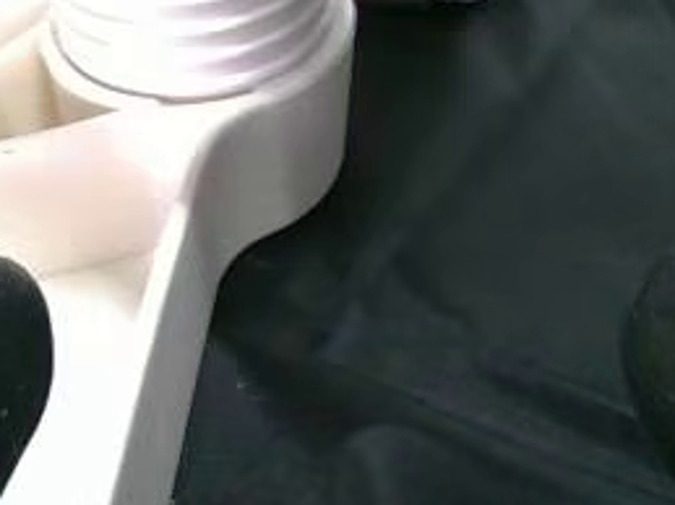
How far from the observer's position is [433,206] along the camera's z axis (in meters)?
0.223

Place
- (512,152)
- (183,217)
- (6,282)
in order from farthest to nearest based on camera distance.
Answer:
(512,152)
(183,217)
(6,282)

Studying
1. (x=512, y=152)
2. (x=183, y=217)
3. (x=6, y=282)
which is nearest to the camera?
(x=6, y=282)

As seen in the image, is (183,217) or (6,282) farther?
(183,217)

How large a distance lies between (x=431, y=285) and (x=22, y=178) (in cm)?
8.1

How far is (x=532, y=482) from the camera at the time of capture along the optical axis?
180mm

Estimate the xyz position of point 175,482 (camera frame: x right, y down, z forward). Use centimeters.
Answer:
(-2.8, 3.9, 18.0)

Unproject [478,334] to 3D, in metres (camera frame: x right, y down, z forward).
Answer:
(0.026, 0.015, 0.200)

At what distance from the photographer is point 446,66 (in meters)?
0.250

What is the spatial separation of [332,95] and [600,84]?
0.269 ft

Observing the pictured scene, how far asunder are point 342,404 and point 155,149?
0.186 feet

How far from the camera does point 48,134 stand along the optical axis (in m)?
0.176

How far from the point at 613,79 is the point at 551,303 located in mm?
69

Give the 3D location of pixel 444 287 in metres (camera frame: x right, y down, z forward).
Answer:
(0.020, 0.007, 0.208)

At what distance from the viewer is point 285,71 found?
179 mm

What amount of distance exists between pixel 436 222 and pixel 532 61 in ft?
0.185

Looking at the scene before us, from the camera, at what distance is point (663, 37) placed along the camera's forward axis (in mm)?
257

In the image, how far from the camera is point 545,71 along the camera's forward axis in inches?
9.84

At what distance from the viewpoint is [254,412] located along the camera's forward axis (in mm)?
190

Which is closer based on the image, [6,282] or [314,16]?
[6,282]

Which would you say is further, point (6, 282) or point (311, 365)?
point (311, 365)

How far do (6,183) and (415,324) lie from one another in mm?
80

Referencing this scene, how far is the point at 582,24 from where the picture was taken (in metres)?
0.261
